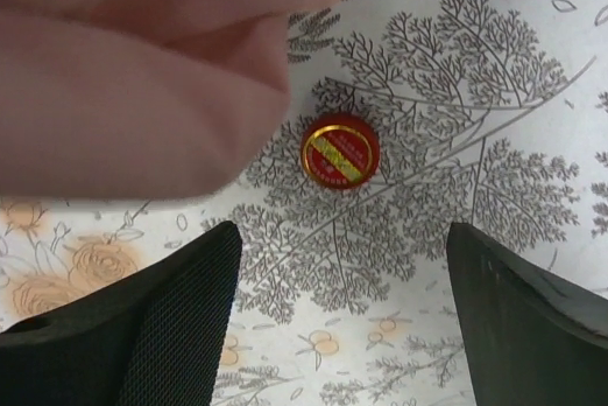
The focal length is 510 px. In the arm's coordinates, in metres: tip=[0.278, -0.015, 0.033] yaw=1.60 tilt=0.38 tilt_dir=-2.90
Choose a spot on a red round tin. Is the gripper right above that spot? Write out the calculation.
Red round tin: pixel (339, 152)
Where the gripper would land: (350, 190)
Offset right in the picture ≈ -0.004 m
Offset up in the picture ≈ 0.015 m
Picture right, in the arm's axes = (cos(yaw), sin(yaw)) = (cos(1.60), sin(1.60)) = (-0.029, 1.000)
Picture up, in the arm's axes = (-sin(yaw), cos(yaw)) = (-1.000, -0.029)
Move = offset right × picture right + offset up × picture up = -0.004 × (-0.029, 1.000) + 0.015 × (-1.000, -0.029) = (-0.015, -0.004) m
Target = tip + move = (0.278, -0.015) + (-0.015, -0.004) = (0.263, -0.019) m
Distance to move = √((-0.015)² + (-0.004)²) = 0.016 m
Lined up (within 0.02 m)? 0.016 < 0.02, so yes
